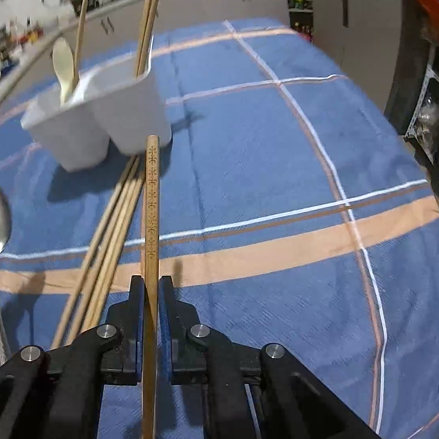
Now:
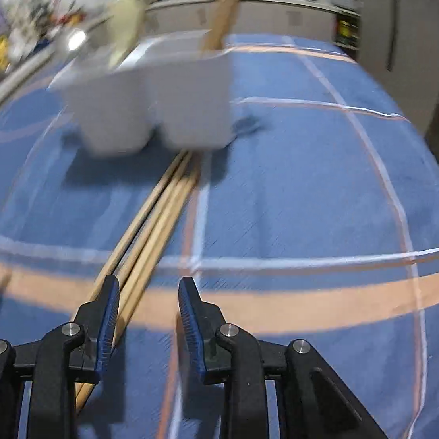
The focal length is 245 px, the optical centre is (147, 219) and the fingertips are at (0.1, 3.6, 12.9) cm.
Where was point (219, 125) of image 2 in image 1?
[156, 131]
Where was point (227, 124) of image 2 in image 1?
[164, 127]
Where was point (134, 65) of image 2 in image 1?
[81, 99]
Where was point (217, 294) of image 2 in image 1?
[170, 260]
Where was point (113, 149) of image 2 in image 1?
[81, 166]
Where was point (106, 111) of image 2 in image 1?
[68, 137]
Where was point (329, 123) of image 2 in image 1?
[263, 99]
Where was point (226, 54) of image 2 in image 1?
[150, 73]
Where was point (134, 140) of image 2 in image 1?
[95, 154]
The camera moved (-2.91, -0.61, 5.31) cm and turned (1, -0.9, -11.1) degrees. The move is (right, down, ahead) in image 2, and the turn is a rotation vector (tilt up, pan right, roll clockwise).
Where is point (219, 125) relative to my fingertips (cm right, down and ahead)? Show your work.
Match in image 1: (156, 131)
Lens distortion: too large to triangulate
Depth ≈ 18.7 cm
Right of the camera ≈ 6.0 cm
Down from the camera ≈ -7.9 cm
Offset = (right, down, depth) − fingertips = (6.0, -7.9, 18.7) − (0.1, 3.6, 12.9) = (5.9, -11.5, 5.8) cm
Would the fingertips close on that exact spot? no
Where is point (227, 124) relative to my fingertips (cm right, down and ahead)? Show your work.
Match in image 1: (164, 127)
Lens distortion: too large to triangulate
Depth ≈ 18.7 cm
Right of the camera ≈ 6.7 cm
Down from the camera ≈ -8.0 cm
Offset = (right, down, depth) − fingertips = (6.7, -8.0, 18.7) − (0.1, 3.6, 12.9) = (6.6, -11.6, 5.8) cm
Would the fingertips close on that exact spot? no
